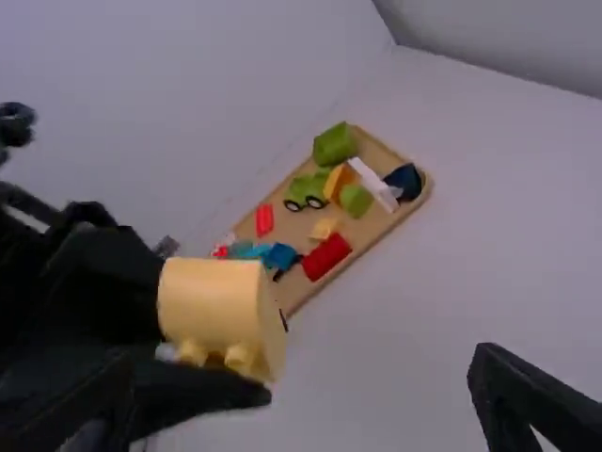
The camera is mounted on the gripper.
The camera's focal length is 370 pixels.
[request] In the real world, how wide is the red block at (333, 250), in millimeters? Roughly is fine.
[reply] Roughly 33 mm
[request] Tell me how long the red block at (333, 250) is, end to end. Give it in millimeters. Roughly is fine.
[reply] Roughly 65 mm
